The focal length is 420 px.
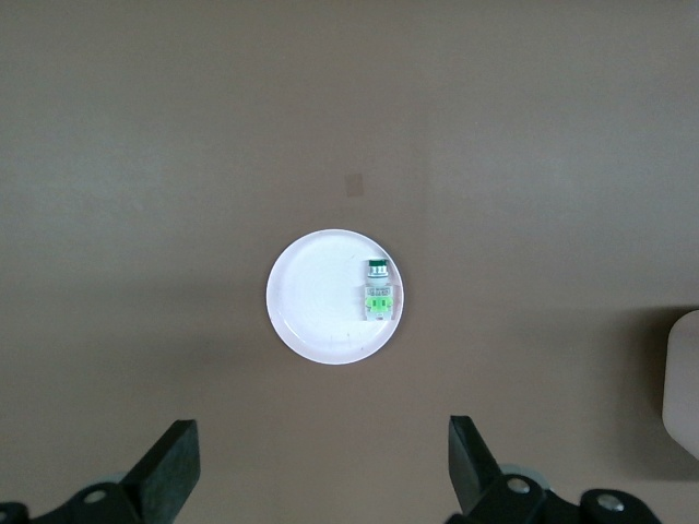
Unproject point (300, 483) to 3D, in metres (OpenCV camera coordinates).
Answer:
(-0.076, 0.316, 0.614)

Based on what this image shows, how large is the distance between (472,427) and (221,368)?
523 millimetres

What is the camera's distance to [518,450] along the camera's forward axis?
0.604m

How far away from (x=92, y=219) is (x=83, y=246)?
39 mm

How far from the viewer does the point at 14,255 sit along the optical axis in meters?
0.588

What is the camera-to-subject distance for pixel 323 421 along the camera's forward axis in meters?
0.605

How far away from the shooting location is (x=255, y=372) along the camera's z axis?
599 millimetres

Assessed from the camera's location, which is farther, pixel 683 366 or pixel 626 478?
pixel 626 478

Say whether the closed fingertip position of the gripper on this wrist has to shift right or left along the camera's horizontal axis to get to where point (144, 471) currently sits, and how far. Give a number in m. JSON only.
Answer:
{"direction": "left", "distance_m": 0.047}

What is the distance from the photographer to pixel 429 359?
1.948 feet

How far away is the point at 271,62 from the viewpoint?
1.832 feet

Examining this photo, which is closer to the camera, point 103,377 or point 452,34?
point 452,34

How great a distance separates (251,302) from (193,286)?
0.084 m

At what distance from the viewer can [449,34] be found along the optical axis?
0.551 meters

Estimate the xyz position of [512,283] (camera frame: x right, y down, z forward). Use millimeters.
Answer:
(220, 23, 582)

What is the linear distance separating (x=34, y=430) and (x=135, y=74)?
529mm

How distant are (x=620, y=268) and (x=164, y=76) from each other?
671mm

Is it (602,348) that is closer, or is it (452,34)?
(452,34)

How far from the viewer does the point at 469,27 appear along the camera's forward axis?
55.0 cm

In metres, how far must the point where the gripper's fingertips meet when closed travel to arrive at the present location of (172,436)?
0.057

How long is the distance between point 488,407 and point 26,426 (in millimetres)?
670

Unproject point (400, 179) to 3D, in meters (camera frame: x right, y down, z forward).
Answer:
(0.064, -0.117, 0.570)

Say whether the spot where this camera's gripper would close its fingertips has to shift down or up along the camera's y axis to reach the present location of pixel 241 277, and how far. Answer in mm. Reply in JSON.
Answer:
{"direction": "up", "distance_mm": 47}

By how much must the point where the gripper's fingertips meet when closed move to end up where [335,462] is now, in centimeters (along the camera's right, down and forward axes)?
(-1.4, 22.1, 44.6)

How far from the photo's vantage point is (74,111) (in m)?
0.568
